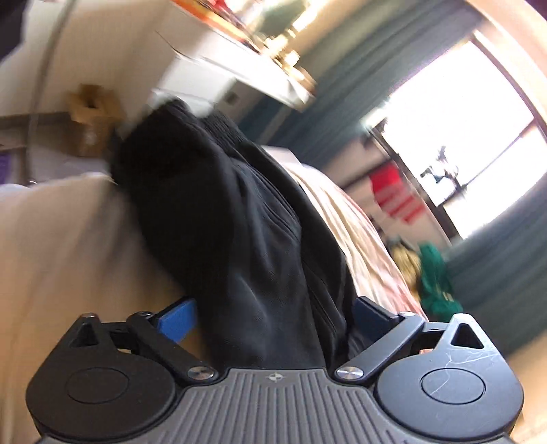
Camera-to-pixel (448,136) range?
Answer: 153 centimeters
Find the distance between pixel (351,80) and the camera.
Answer: 156 centimeters
From the camera, how far is pixel (326,185)?
Answer: 63 centimeters
Measured from the camera, is pixel (142,99) farther than pixel (460,94)? True or false?
Answer: false
Pixel (111,219) and pixel (465,162): which of them is farther from the lens?
Answer: pixel (465,162)
Please compute the straight-line distance between pixel (111,219) and pixel (326,185).
Answer: 53 centimeters
I need the actual distance from pixel (351,80) to pixel (448,136), not the on-screen one.
Answer: 87 centimeters
